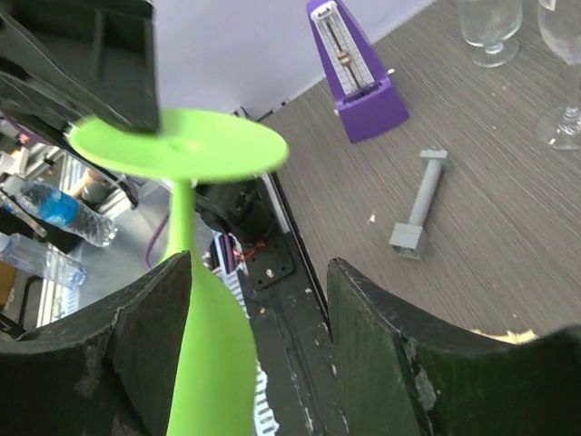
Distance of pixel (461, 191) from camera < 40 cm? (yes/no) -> No
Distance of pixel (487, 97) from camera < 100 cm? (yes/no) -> Yes
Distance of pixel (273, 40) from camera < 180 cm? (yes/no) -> Yes
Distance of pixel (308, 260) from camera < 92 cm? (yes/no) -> Yes
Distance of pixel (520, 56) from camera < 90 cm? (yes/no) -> Yes
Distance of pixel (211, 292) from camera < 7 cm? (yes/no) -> No
